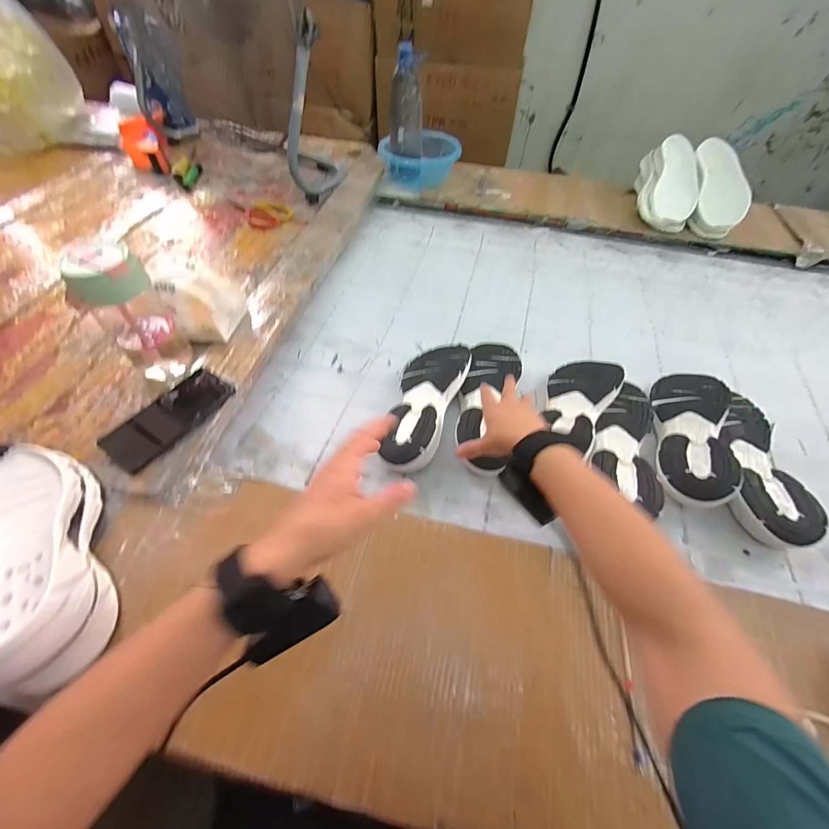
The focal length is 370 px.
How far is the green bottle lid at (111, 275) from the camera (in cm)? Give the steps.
Endpoints: (60, 275), (148, 275)
Physical size ≈ 10.9 cm
Size in pixels = 148 - 60 = 88 px
Distance from the camera = focal length * physical size / size in pixels = 370 * 10.9 / 88 = 45.8 cm
